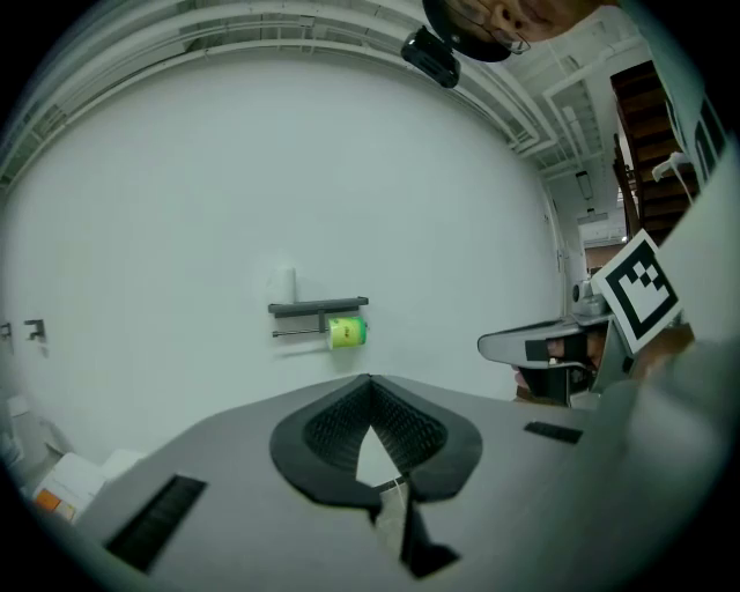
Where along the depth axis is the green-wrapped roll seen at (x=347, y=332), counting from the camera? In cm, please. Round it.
The camera is 48 cm from the green-wrapped roll seen at (x=347, y=332).
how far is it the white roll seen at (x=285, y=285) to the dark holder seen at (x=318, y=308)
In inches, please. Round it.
Roughly 5 in in a straight line.
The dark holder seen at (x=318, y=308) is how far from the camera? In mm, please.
About 469 mm.
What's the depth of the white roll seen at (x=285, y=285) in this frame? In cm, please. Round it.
It's 46 cm away.
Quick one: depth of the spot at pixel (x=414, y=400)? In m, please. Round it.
About 0.07 m.
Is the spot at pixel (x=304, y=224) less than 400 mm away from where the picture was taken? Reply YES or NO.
NO
